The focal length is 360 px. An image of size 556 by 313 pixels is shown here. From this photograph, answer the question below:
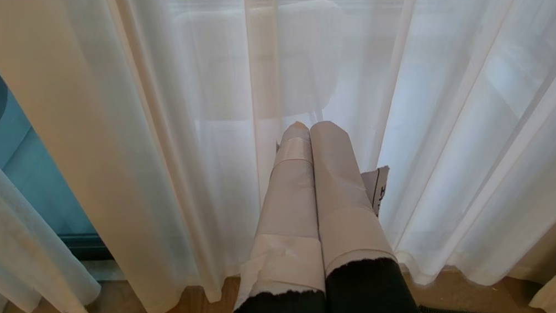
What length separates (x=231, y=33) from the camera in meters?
0.61

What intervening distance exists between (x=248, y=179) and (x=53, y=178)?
60.2 centimetres

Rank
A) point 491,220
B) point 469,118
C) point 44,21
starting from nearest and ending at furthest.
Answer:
1. point 44,21
2. point 469,118
3. point 491,220

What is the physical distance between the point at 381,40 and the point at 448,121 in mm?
216

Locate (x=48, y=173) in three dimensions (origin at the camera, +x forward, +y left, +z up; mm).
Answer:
(1037, 665, -50)

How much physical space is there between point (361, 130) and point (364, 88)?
3.66 inches

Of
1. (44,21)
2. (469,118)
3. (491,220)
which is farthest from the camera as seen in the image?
(491,220)

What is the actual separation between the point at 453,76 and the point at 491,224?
658 mm

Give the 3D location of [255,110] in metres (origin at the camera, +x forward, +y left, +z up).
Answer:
(0.688, 0.042, 0.088)

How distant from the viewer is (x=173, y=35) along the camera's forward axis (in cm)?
60.8

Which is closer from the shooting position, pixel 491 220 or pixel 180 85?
pixel 180 85

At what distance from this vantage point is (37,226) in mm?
964

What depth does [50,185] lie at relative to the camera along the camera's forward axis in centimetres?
108.4

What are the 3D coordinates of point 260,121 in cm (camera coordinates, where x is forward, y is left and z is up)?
(70.3, 3.4, 6.7)

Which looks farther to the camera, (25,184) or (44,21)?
(25,184)

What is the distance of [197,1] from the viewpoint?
57.6 centimetres

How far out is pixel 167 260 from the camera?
3.432ft

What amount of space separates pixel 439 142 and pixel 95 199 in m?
0.73

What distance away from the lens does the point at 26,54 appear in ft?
1.74

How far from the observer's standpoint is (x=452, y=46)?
1.930 feet

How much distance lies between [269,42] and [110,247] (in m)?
0.65

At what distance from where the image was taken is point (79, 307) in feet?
3.77

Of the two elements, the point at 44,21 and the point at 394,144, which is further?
the point at 394,144
